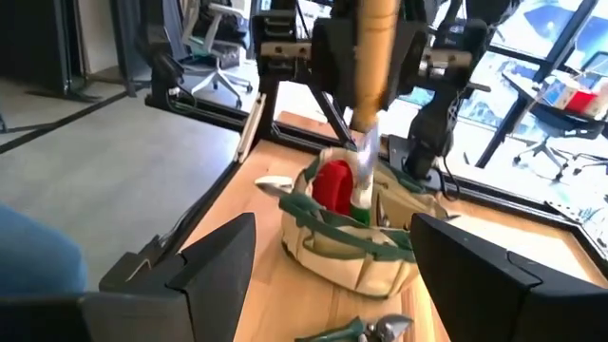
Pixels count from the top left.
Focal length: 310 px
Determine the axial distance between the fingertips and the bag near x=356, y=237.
Approx. 19.5 cm.
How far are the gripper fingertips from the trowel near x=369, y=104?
Close to 11.5 cm.
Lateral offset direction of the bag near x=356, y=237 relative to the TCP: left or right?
Right for the bag near x=356, y=237.
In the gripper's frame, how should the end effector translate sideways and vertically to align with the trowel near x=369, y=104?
Move the gripper 2.8 cm right and 2.5 cm up.
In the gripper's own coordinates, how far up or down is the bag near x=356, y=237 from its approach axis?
A correction of 13.1 cm down.
